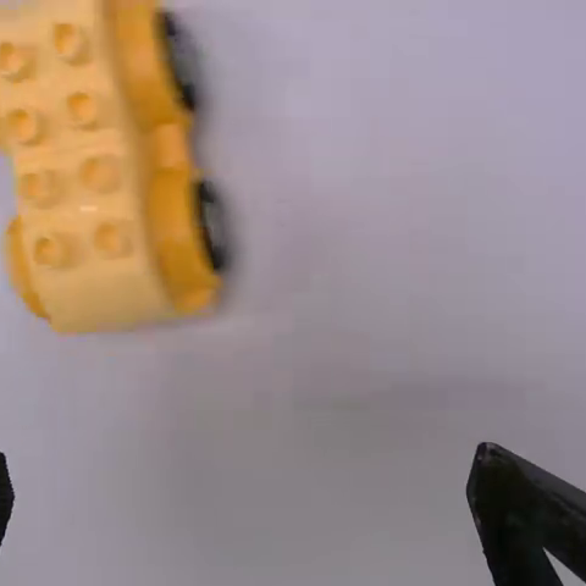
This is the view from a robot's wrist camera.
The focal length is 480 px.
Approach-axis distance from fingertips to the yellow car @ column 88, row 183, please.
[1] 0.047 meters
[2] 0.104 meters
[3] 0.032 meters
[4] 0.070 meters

[1]

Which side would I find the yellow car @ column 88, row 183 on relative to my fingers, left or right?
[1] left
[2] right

[1]

